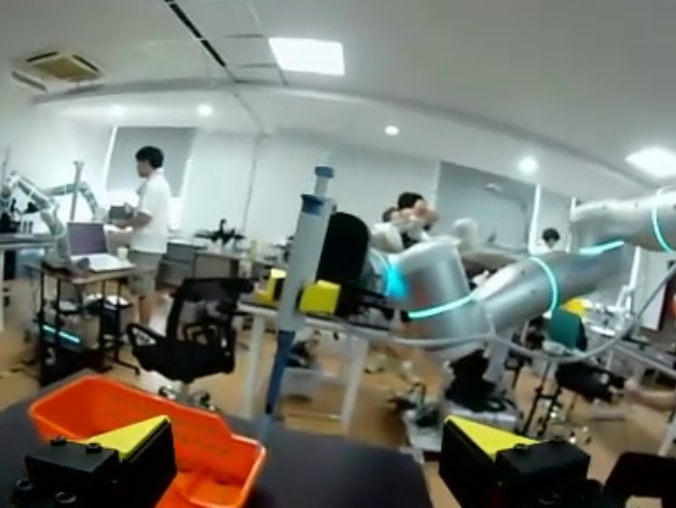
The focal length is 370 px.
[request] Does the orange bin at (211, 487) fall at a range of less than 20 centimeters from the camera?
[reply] No
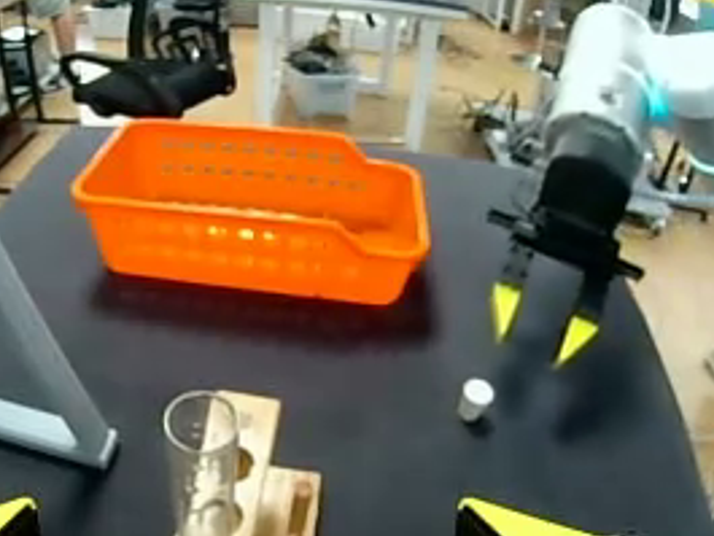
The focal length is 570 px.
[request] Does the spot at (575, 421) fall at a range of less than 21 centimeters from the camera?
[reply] No
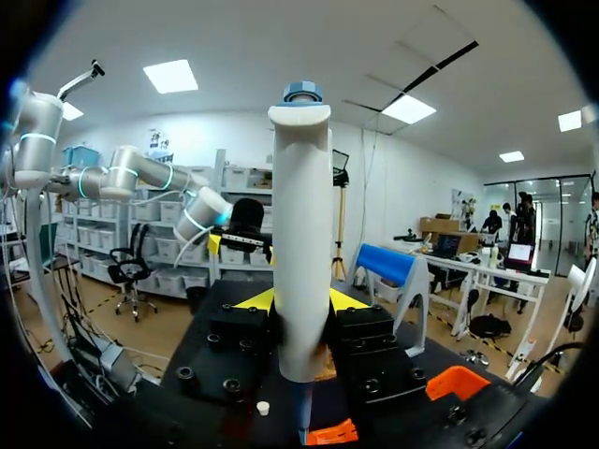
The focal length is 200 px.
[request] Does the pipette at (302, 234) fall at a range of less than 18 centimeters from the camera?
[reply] Yes
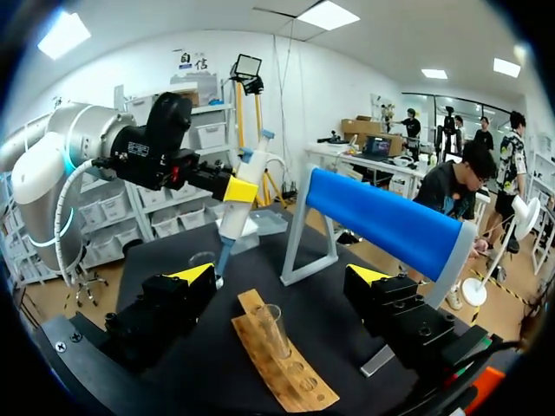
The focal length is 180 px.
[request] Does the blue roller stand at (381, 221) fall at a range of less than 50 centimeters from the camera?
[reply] Yes
